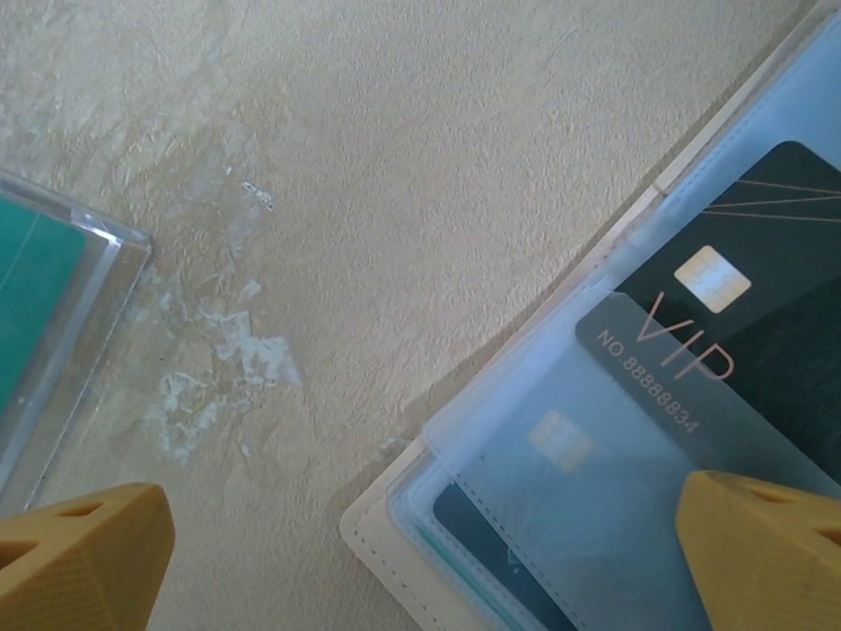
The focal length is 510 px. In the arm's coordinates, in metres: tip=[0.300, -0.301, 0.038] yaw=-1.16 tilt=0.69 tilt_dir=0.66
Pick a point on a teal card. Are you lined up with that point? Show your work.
Teal card: at (42, 249)
Spot straight below the gripper: (432, 489)
Gap right in the image ≈ -0.098 m
Gap up in the image ≈ 0.056 m
Image right, in the arm's axes = (cos(yaw), sin(yaw)) = (cos(-1.16), sin(-1.16)) = (0.399, -0.917)
Image up, in the arm's axes = (-sin(yaw), cos(yaw)) = (0.917, 0.399)
Move = gap right * image right + gap up * image up = -0.098 * (0.399, -0.917) + 0.056 * (0.917, 0.399) = (0.012, 0.112) m
New position = tip + move = (0.300, -0.301) + (0.012, 0.112) = (0.312, -0.189) m
Distance to move = sqrt(0.012^2 + 0.112^2) = 0.113 m
Lined up (within 0.02 m)? 0.113 >= 0.02, so no
